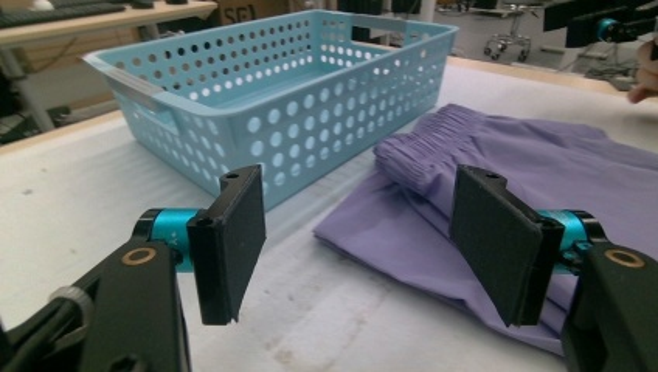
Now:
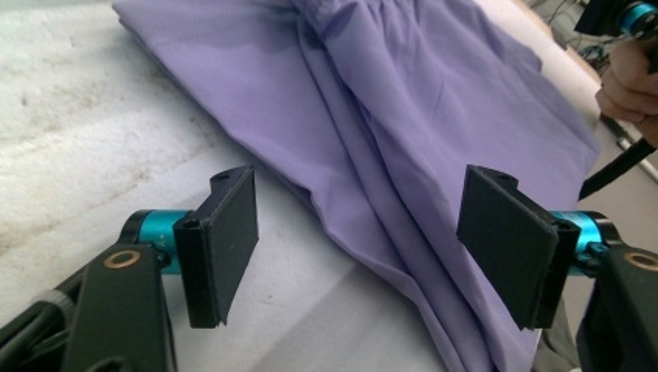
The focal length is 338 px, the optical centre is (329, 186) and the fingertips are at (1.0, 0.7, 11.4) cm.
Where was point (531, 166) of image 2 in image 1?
[637, 220]
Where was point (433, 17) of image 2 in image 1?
[492, 145]
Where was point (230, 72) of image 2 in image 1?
[381, 241]
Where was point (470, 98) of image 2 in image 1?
[551, 187]
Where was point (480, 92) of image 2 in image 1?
[557, 178]
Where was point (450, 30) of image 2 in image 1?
[509, 147]
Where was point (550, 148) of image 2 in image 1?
[648, 196]
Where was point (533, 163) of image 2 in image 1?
[637, 216]
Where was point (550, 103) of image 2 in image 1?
[629, 159]
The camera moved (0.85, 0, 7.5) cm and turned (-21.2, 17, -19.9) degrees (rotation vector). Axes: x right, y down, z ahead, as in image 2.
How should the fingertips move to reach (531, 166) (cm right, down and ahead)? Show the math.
Same point in image 1: (637, 220)
Lens distortion: small
Corrected for the turn = (637, 220) rotated by (21.2, -17, 19.9) degrees = (483, 169)
Disparity in x = 483 - 531 = -48 px
Pixels from centre = 483 - 329 = 154 px
Depth = (focal length · move right - pixels from centre · move ahead) / disparity = (338 · 0.85 - 154 · 7.5) / (-48) = (287.3 - 1155) / (-48) = -867.7 / (-48) = 18.1 cm
Right of the camera = (x - centre x) · depth / focal length = (531 - 329) · 18.1 / 338 = 10.8 cm
Down from the camera = (y - centre y) · depth / focal length = (166 - 186) · 18.1 / 338 = -1.1 cm
From the fingertips = (right, down, depth) - fingertips = (10.8, -1.1, 18.1) - (1.0, 0.7, 11.4) = (9.8, -1.8, 6.7) cm
Between the fingers? no
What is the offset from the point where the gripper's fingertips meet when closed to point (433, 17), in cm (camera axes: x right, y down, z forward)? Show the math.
Same point in image 1: (492, 145)
Lens distortion: small
Corrected for the turn = (492, 145) rotated by (21.2, -17, 19.9) degrees = (416, 62)
Disparity in y = 62 - 17 = 45 px
Pixels from centre = 62 - 186 = -124 px
Depth = (focal length · move down - pixels from centre · move ahead) / disparity = (338 · 0 - (-124) · 7.5) / 45 = (0 - (-930)) / 45 = 930 / 45 = 20.7 cm
Right of the camera = (x - centre x) · depth / focal length = (433 - 329) · 20.7 / 338 = 6.4 cm
Down from the camera = (y - centre y) · depth / focal length = (17 - 186) · 20.7 / 338 = -10.3 cm
From the fingertips = (right, down, depth) - fingertips = (6.4, -10.3, 20.7) - (1.0, 0.7, 11.4) = (5.4, -11.0, 9.3) cm
Between the fingers? no
